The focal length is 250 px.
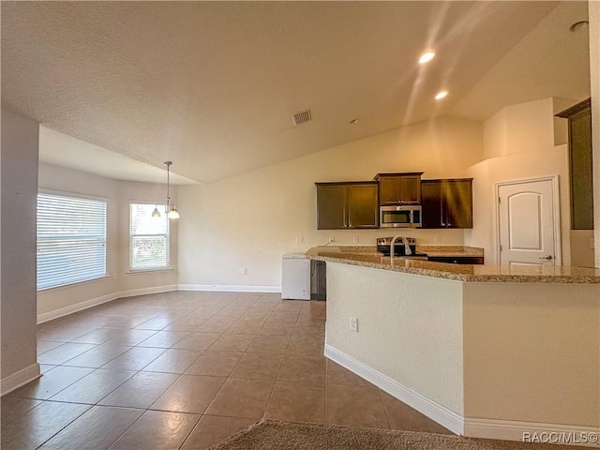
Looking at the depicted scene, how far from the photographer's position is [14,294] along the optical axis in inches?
87.0

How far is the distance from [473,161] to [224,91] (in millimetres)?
4889

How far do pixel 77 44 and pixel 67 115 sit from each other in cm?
103

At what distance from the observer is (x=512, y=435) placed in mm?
1603

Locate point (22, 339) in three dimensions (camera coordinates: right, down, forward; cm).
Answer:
(-249, 103, 225)

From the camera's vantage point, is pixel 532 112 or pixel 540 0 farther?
pixel 532 112

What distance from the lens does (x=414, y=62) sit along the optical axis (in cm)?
285

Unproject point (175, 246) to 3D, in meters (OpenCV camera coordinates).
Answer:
(-2.78, 0.47, 5.63)

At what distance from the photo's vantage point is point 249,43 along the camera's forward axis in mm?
1883

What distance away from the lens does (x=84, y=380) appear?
226cm

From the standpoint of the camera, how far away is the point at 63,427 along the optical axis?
1.72 metres

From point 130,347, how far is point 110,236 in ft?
9.45

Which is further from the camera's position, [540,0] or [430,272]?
[540,0]

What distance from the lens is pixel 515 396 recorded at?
161 cm

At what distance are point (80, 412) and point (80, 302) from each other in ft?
10.6

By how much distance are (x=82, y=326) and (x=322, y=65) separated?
4551 mm

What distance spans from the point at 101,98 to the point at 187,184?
3447mm

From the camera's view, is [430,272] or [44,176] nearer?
[430,272]

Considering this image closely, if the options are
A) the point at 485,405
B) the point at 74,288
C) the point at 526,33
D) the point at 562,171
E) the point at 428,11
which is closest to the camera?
the point at 485,405

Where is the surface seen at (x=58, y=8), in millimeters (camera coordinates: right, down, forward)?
(-1331, -1191, 1386)

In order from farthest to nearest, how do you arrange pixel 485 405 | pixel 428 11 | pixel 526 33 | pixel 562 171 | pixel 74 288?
pixel 74 288 → pixel 562 171 → pixel 526 33 → pixel 428 11 → pixel 485 405

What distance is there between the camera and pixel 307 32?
75.5 inches

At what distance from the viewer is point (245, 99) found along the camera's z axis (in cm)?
259
